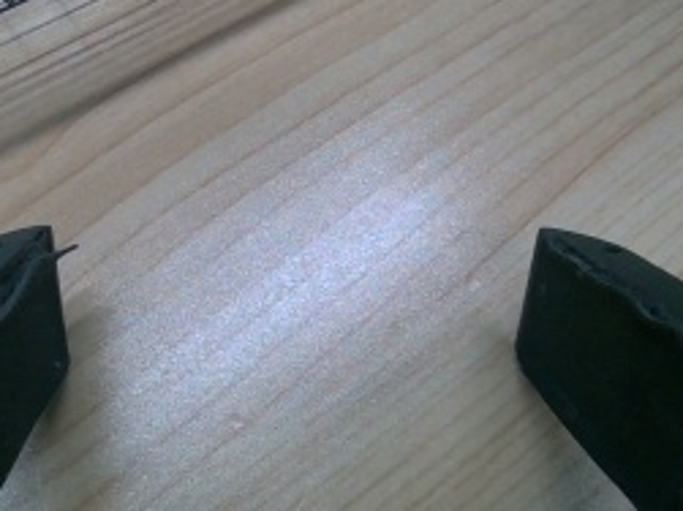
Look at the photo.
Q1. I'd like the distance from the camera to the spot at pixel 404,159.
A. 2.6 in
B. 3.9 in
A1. B. 3.9 in

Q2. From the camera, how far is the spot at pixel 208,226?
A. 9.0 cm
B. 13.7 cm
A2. A. 9.0 cm

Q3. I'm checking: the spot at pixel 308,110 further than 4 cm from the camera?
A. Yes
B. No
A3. A. Yes

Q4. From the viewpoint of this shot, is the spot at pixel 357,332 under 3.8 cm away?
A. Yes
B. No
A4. B. No

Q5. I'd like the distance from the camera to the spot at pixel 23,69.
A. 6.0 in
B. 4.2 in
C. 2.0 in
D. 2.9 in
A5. B. 4.2 in

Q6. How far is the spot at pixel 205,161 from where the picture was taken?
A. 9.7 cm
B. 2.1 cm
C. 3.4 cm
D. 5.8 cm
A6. A. 9.7 cm

